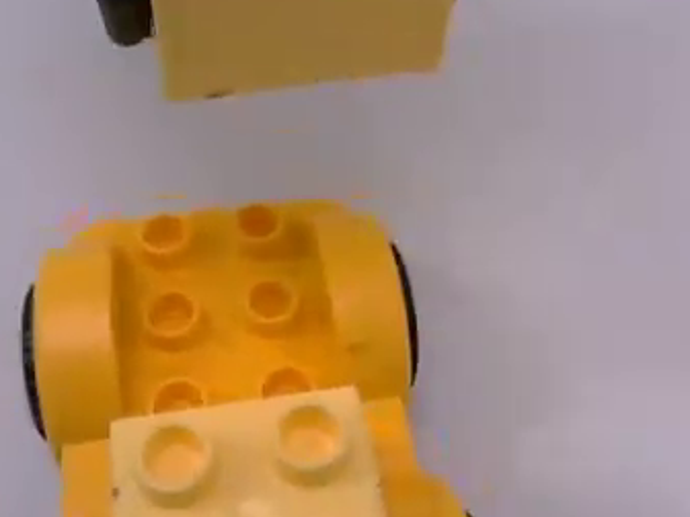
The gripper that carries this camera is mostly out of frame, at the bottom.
- does the gripper's pointing line pass within 2 cm of the pale yellow four-stud block at pixel (309, 5)
- no
- Compute the distance along the gripper's forward axis from the finger tips to the pale yellow four-stud block at pixel (309, 5). Report lengths in centimeters. Tell me briefly.
- Estimated 1.0 cm.
